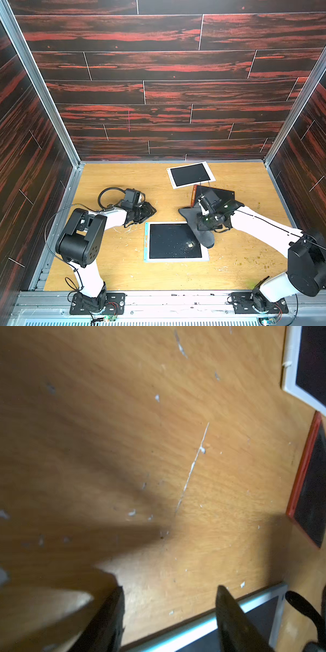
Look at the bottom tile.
Operator: Which way should you move, and how far in each direction, so you point directly at the white-framed tablet at column 317, row 368 in millimetres?
Robot: Correction is 188 mm to the right and 112 mm up.
Operator: Ignoring left-right and up-down, how far ahead of the fingers along the gripper's pointing direction is the white-framed tablet at column 317, row 368 in millimetres?
Robot: 203 mm more.
